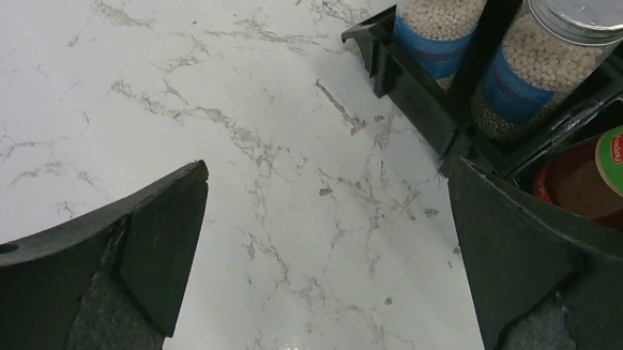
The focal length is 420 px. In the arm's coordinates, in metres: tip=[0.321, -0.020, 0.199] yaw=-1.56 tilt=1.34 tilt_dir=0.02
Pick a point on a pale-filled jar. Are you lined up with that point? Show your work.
Pale-filled jar: pixel (586, 1)
Spot straight below the gripper: (342, 254)
Gap right in the image ~ 0.136 m
Gap up in the image ~ 0.104 m
Image right, in the arm's axes = (cos(yaw), sin(yaw)) = (cos(-1.56), sin(-1.56)) = (0.011, -1.000)
Image up, in the arm's axes = (-sin(yaw), cos(yaw)) = (1.000, 0.011)
Move = gap right * image right + gap up * image up = 0.136 * (0.011, -1.000) + 0.104 * (1.000, 0.011) = (0.105, -0.135) m
New position = tip + move = (0.321, -0.020) + (0.105, -0.135) = (0.426, -0.155) m
Length of the move = sqrt(0.105**2 + (-0.135)**2) = 0.171 m
Lined up (within 0.02 m)? 0.171 >= 0.02, so no
